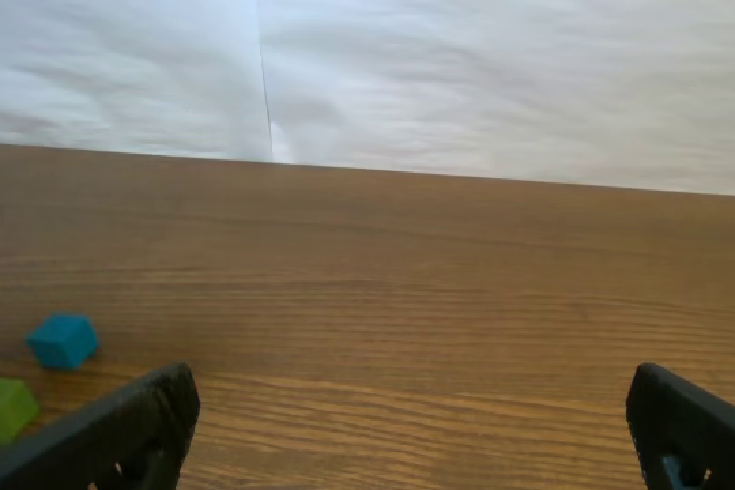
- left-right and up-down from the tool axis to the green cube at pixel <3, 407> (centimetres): 24 to the left, 13 down
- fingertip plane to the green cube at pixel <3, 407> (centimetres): 10
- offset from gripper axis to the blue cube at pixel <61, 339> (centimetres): 24 to the left, 12 down
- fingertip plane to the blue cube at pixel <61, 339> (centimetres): 16
